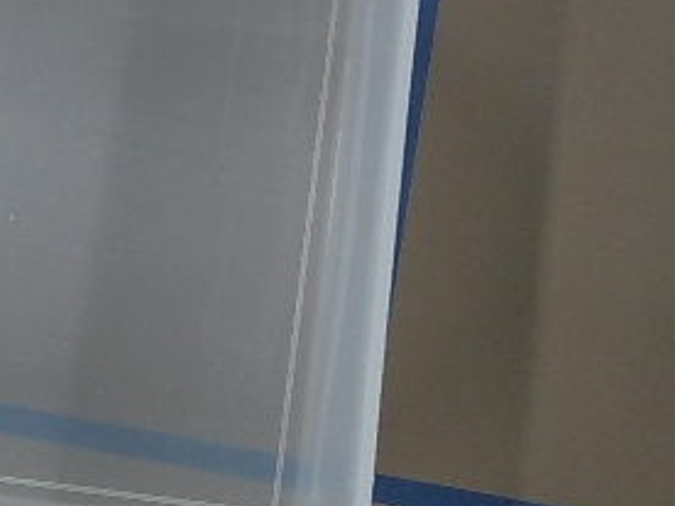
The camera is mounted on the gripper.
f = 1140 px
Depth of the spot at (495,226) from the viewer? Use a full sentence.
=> The picture puts the spot at (495,226) at a depth of 16.3 in.
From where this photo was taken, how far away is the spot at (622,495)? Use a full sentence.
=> The camera's distance to the spot at (622,495) comes out to 15.6 in.
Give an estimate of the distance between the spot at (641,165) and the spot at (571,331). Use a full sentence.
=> Measured point to point, the spot at (641,165) and the spot at (571,331) are 2.7 in apart.
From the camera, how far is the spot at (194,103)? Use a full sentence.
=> From where the picture was taken, the spot at (194,103) is about 16.2 in away.
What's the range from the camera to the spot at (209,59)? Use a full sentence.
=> From where the picture was taken, the spot at (209,59) is about 16.4 in away.
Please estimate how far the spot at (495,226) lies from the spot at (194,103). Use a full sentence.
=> The segment joining the spot at (495,226) and the spot at (194,103) has a length of 4.6 in.
